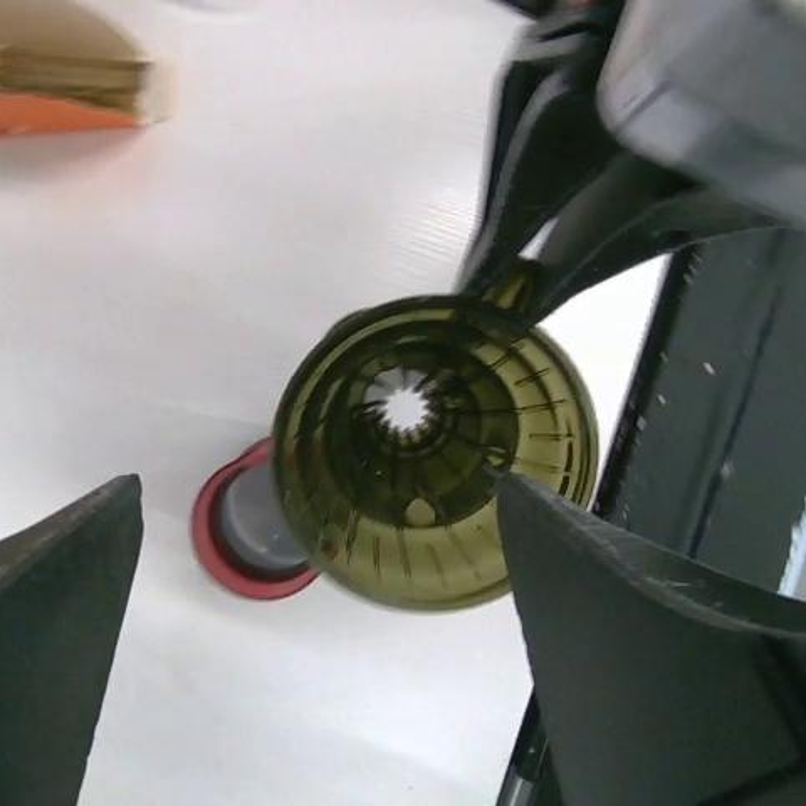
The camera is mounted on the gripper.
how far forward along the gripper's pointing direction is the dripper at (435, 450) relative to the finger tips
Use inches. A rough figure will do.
It's 3in.
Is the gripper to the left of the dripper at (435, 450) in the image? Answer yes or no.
Yes
